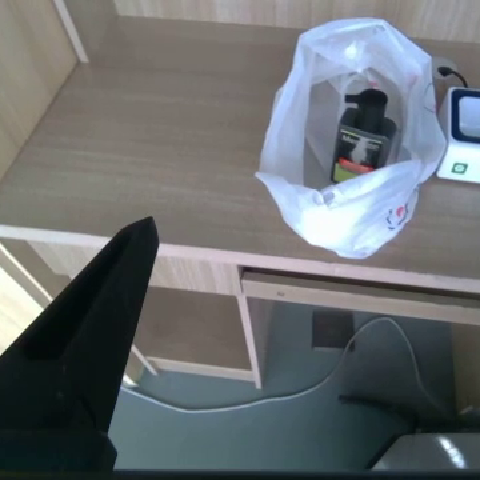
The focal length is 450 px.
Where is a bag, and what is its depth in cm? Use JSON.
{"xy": [338, 212], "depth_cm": 43.3}
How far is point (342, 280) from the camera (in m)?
0.61
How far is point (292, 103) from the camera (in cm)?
54.2
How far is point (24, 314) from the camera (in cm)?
75.3
